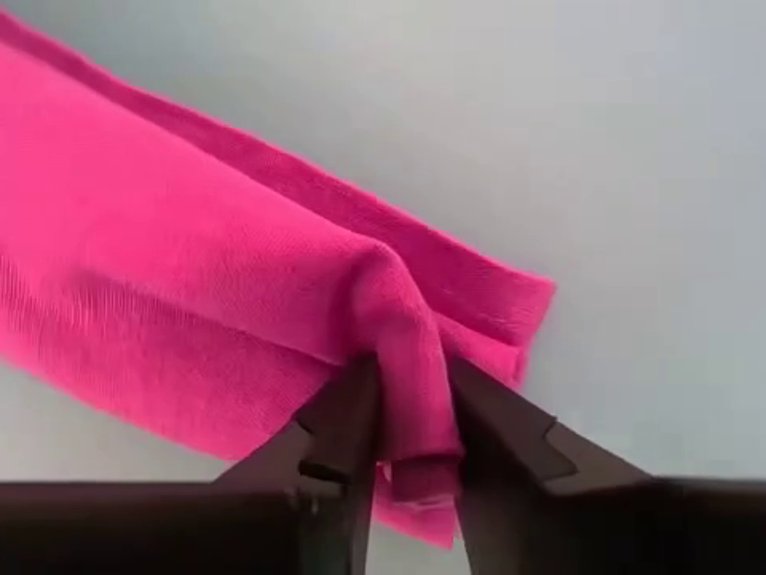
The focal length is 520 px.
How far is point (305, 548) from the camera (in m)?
0.041
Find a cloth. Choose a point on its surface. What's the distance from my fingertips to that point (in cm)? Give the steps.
Where the fingertips would meet: pixel (408, 378), depth: about 10.9 cm
Cloth: pixel (72, 221), depth: about 12.6 cm
Ahead = object depth - fingertip depth = 12.6 - 10.9 = 1.7 cm
Right of the fingertips: about -8.0 cm
Down from the fingertips: about -3.5 cm
Total distance = sqrt(ahead^2 + right^2 + down^2) = sqrt(1.7^2 + (-8.0)^2 + (-3.5)^2) = 8.9 cm
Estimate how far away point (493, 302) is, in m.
0.130
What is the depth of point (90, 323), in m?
0.127
